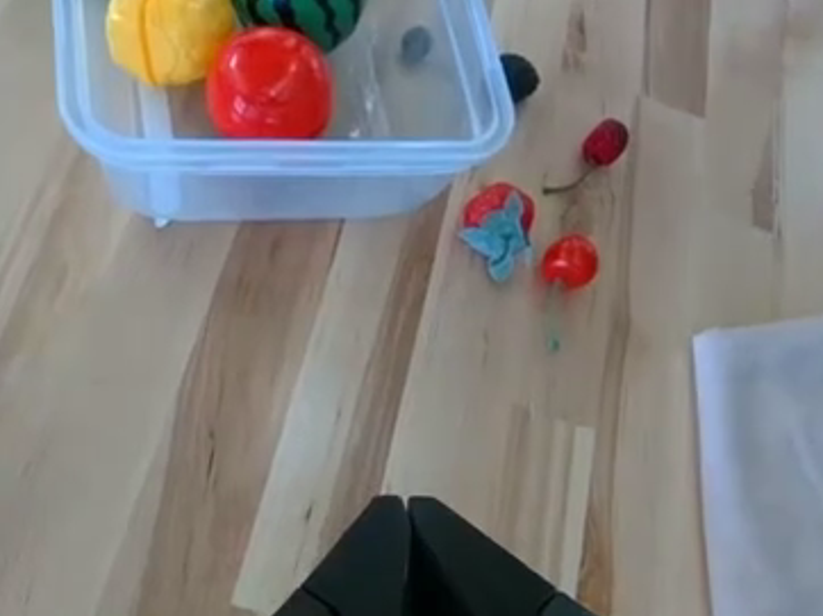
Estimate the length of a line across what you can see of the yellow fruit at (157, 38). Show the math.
Actual size ≈ 5.0 cm
Edge pixels: (107, 38), (228, 38)
Size in pixels = 228 − 107 = 121 px
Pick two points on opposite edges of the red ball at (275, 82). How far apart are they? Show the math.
Actual size ≈ 5.1 cm
Edge pixels: (208, 82), (330, 82)
Size in pixels = 330 − 208 = 122 px
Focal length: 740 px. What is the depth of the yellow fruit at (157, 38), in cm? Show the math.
Distance = focal length × actual size / size in pixels = 740 × 5.0 / 121 = 30.6 cm
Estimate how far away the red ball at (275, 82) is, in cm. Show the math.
Distance = focal length × actual size / size in pixels = 740 × 5.1 / 122 = 30.9 cm
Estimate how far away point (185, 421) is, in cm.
28.1
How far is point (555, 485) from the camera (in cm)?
30.7
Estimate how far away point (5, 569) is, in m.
0.249
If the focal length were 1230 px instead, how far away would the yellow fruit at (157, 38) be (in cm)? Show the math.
Distance = focal length × actual size / size in pixels = 1230 × 5.0 / 121 = 50.8 cm
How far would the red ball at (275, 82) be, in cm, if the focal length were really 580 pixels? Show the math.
Distance = focal length × actual size / size in pixels = 580 × 5.1 / 122 = 24.2 cm
